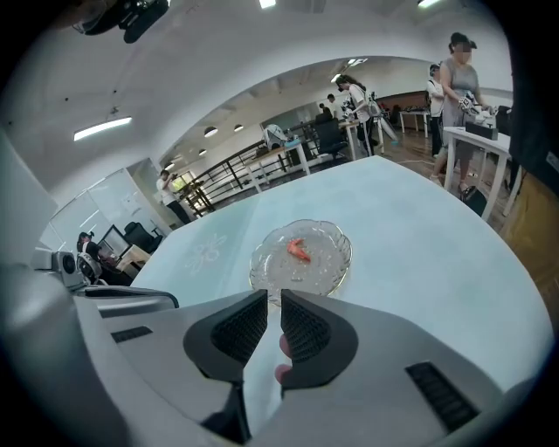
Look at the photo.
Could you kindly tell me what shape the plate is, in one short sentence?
The plate is roughly round with a wavy edge.
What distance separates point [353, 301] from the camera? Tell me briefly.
That's 132 millimeters.
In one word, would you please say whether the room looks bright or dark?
Bright
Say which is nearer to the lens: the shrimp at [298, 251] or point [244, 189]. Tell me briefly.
The shrimp at [298, 251] is closer to the camera.
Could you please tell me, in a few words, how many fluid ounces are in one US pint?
16 US fluid ounces
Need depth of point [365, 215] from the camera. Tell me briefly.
Around 225 millimeters.
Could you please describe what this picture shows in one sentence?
A gripper with black fingers faces a clear plate holding a small orange-red item on a pale table, with several people and desks in a large room behind it.
